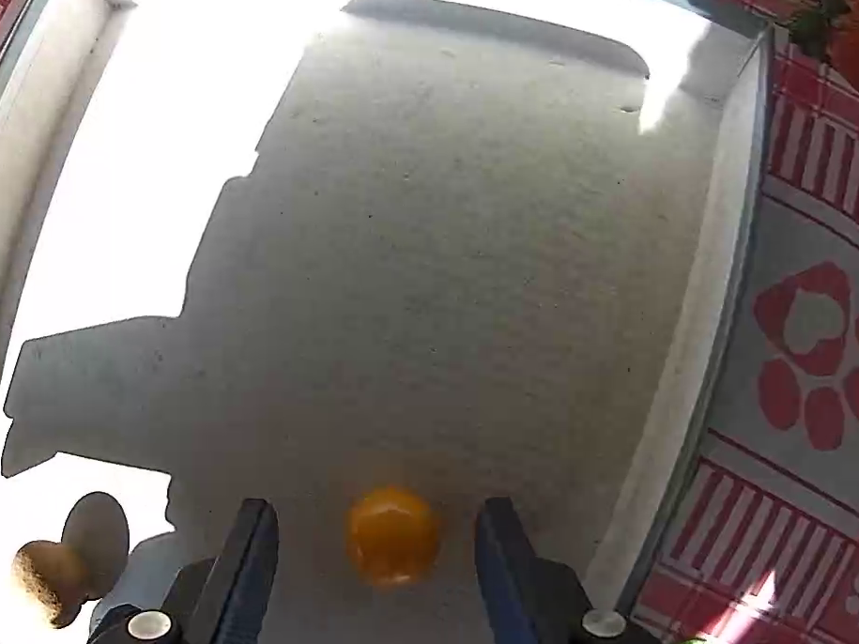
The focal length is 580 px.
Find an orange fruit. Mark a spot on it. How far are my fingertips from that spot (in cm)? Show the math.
Where the fingertips would meet: pixel (377, 530), depth ≈ 12.9 cm
Orange fruit: pixel (390, 528), depth ≈ 12.1 cm
Ahead = object depth - fingertip depth = 12.1 - 12.9 = -0.8 cm
Right of the fingertips ≈ 0.3 cm
Down from the fingertips ≈ -0.3 cm
Straight-line distance = √(ahead² + right² + down²) = √((-0.8)² + 0.3² + (-0.3)²) = 0.9 cm
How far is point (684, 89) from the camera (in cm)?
11.7
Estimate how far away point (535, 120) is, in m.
0.13
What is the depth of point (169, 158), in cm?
15.5
